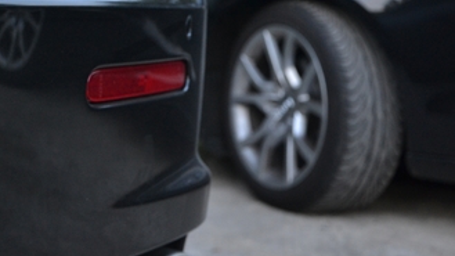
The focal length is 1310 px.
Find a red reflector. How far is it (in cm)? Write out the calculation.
Location: (134, 80)
Opposite edges: (86, 89), (186, 74)
Apparent size = √((186 − 86)² + (89 − 74)²) = 101 px
True size ≈ 14.3 cm
Depth = focal length × true size ÷ apparent size = 1310 × 14.3 ÷ 101 = 185.5 cm
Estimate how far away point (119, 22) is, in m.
1.838
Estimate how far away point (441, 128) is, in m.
2.712
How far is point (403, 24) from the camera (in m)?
2.801
